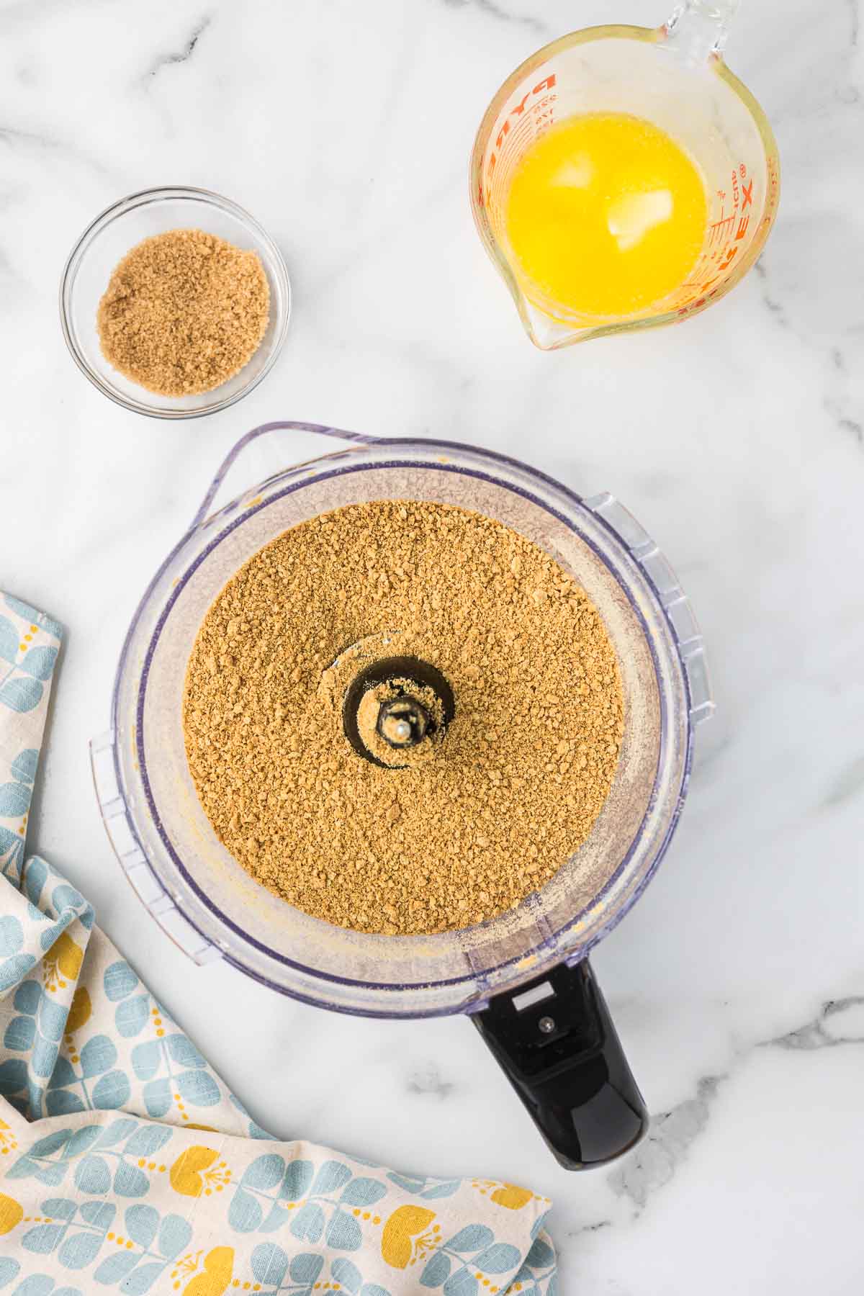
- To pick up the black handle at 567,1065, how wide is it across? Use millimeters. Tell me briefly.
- The black handle at 567,1065 has a width of 37 millimeters.
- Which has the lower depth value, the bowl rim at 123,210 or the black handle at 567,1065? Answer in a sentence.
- In this photo, of the bowl rim at 123,210 and the black handle at 567,1065, the one closer to the camera is the black handle.
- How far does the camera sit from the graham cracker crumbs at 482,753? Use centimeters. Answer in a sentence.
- The graham cracker crumbs at 482,753 has a depth from the camera of 55.0 centimeters.
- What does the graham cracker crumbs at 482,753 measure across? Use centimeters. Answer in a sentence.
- Width-wise, the graham cracker crumbs at 482,753 comes in at 15.0 centimeters.
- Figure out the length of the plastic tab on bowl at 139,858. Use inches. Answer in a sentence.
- The real-world length of the plastic tab on bowl at 139,858 comes to approximately 3.5 inches.
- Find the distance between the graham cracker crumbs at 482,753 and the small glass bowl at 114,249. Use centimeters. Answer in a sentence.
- As the crow flies, the graham cracker crumbs at 482,753 to the small glass bowl at 114,249 is 24.6 centimeters.
